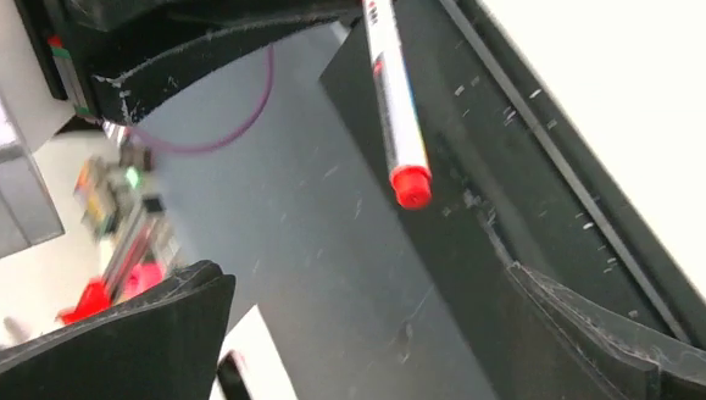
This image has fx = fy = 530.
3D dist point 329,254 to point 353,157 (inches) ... 3.9
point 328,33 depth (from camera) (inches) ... 18.4
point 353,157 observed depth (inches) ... 18.4
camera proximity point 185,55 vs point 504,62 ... point 185,55
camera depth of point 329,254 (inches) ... 19.9
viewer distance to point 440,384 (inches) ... 16.6
